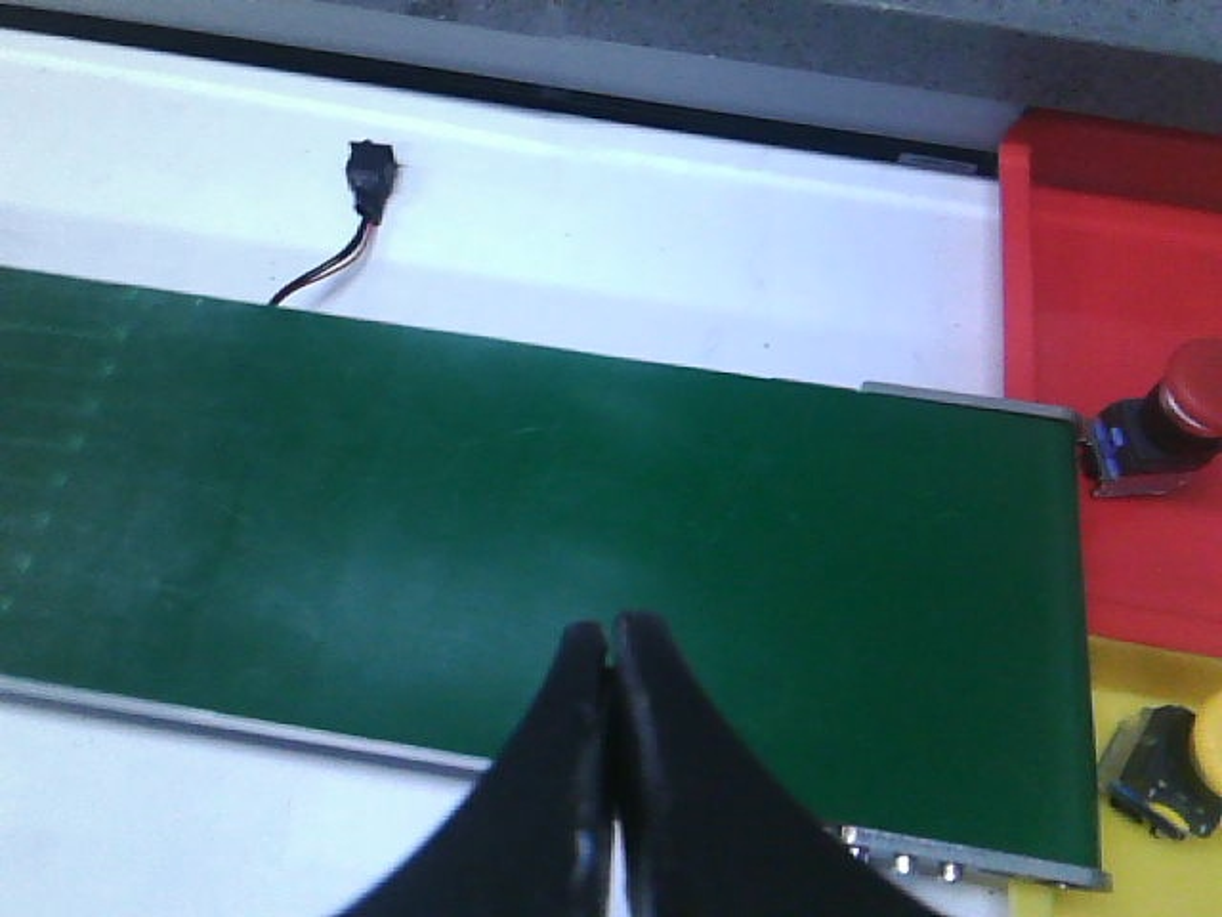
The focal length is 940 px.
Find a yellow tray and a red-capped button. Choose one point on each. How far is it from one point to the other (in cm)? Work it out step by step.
Yellow tray: pixel (1159, 877), depth ≈ 33.5 cm
Red-capped button: pixel (1194, 367), depth ≈ 33.7 cm
Offset across the image ≈ 18.1 cm
Depth offset = 33.7 - 33.5 = 0.2 cm
Total distance = √(offset across the image² + depth offset²) = √(18.1² + 0.2²) = 18.1 cm
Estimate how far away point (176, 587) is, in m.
0.303
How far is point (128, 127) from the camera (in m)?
0.473
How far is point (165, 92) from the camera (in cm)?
48.2
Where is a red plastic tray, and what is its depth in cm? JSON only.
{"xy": [1110, 205], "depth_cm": 46.1}
